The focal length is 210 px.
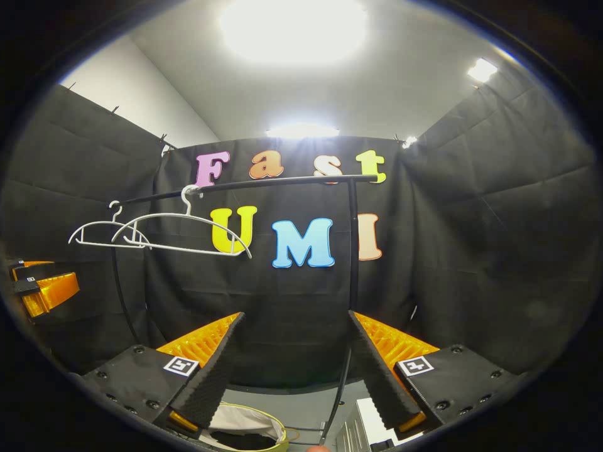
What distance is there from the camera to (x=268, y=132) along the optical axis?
288.2 cm

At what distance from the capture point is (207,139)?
110.55 inches

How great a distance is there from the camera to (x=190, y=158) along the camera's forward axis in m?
1.26

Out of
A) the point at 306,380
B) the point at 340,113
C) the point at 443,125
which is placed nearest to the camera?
the point at 443,125

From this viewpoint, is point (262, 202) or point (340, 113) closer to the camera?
point (262, 202)

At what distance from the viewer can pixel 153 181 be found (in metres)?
1.19

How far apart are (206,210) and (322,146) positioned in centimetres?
89.3

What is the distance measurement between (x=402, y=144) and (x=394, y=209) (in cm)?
61.5

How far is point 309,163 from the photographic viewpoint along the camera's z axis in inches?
48.22

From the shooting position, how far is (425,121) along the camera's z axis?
2.24 meters

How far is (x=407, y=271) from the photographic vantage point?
2.999 feet

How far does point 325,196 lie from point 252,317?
840 mm

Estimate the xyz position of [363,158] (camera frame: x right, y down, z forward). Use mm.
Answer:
(402, -498, 1199)

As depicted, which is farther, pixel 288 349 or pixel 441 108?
pixel 441 108

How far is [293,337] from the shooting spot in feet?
2.92

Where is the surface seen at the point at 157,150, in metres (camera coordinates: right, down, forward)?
(-1.174, -0.718, 1.227)

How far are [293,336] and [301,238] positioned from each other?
1.964 feet
